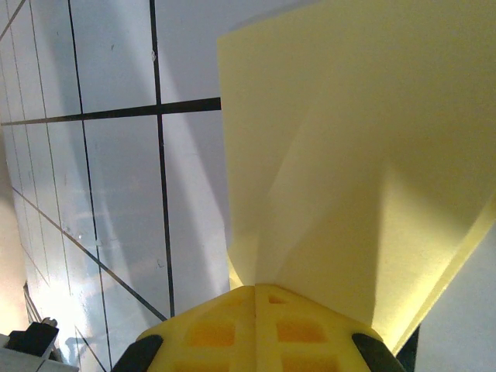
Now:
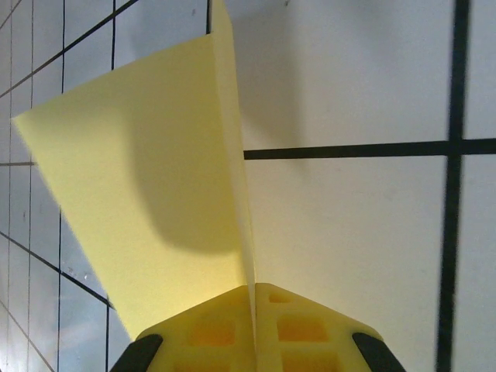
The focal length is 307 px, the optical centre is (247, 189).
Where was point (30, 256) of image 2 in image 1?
[40, 215]
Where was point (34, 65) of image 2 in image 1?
[7, 13]
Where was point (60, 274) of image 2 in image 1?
[62, 233]
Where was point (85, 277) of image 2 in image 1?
[80, 236]
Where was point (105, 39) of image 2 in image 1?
out of view
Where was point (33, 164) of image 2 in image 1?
[26, 124]
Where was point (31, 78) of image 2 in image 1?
[8, 29]
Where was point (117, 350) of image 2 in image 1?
[112, 306]
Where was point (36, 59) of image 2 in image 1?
[7, 5]
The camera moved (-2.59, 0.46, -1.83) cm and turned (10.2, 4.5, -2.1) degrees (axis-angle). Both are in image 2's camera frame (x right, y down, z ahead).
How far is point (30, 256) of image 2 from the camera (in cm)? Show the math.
Same point in image 1: (40, 215)
Lens distortion: small
Corrected for the turn = (40, 215) rotated by (-10.2, -4.5, 2.1) degrees = (-6, 266)
Shift in x = -6 - 30 = -36 px
Pixels from centre = -6 - 247 = -253 px
Depth = (focal length × move right - pixels from centre × move ahead) / shift = (307 × (-2.59) - (-253) × (-1.83)) / (-36) = (-795.13 - 462.99) / (-36) = -1258.12 / (-36) = 34.9 cm
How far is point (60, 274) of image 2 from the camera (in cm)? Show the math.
Same point in image 1: (62, 233)
Lens distortion: small
Corrected for the turn = (62, 233) rotated by (-10.2, -4.5, 2.1) degrees = (16, 287)
Shift in x = 16 - 60 = -44 px
Pixels from centre = 16 - 247 = -231 px
Depth = (focal length × move right - pixels from centre × move ahead) / shift = (307 × (-2.59) - (-231) × (-1.83)) / (-44) = (-795.13 - 422.73) / (-44) = -1217.86 / (-44) = 27.7 cm
